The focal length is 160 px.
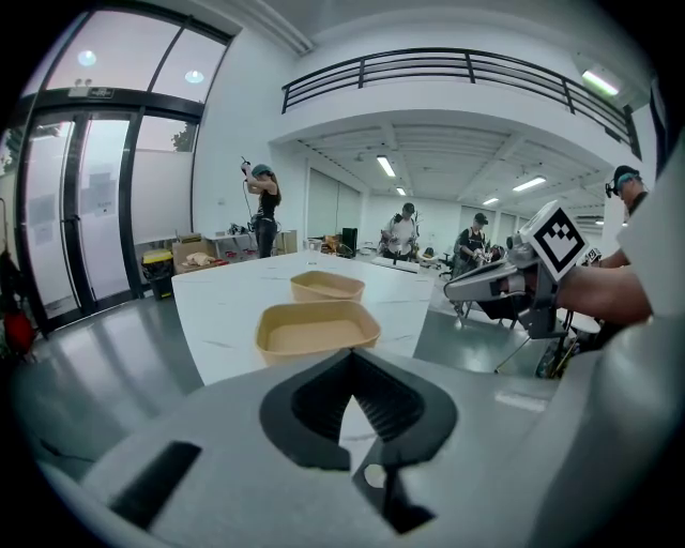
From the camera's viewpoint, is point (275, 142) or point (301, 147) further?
point (301, 147)

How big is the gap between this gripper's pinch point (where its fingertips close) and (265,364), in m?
0.150

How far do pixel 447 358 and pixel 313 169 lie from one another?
443.7cm

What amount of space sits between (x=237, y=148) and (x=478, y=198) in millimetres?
6830

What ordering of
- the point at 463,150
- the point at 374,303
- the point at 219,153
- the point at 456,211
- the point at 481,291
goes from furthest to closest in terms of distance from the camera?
the point at 456,211 > the point at 463,150 > the point at 219,153 > the point at 374,303 > the point at 481,291

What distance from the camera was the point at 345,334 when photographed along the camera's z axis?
0.844ft

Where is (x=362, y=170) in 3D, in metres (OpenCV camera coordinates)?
(0.491, -3.072, 4.370)

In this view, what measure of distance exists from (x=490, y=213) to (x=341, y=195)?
531.4 cm

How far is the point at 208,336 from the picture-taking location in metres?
0.205

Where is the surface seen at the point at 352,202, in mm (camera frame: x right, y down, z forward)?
(244, -2531, 5553)

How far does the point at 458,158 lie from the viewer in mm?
2633

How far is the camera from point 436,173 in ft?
12.398

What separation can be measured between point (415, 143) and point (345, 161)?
6.511ft

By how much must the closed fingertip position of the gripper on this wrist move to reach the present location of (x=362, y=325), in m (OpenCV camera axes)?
(0.020, 0.037, 0.156)

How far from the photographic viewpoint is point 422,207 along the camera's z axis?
5167 millimetres

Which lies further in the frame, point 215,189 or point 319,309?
point 215,189

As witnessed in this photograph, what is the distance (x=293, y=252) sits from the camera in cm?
348.4

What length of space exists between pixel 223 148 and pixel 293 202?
1.731 m

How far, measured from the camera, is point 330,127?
6.397ft

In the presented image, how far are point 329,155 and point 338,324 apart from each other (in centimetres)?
445.3

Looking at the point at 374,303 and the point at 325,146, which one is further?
the point at 325,146

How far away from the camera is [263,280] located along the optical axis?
453 millimetres

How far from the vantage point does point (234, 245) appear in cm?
198.9

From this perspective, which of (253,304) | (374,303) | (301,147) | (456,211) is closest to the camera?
(253,304)

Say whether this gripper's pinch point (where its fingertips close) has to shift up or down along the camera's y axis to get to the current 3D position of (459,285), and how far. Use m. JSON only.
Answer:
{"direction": "up", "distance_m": 0.036}

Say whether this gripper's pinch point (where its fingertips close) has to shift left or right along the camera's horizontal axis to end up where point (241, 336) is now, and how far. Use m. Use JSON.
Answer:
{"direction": "left", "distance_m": 0.176}

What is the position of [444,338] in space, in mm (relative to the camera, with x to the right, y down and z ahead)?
(1076, 720, 1532)
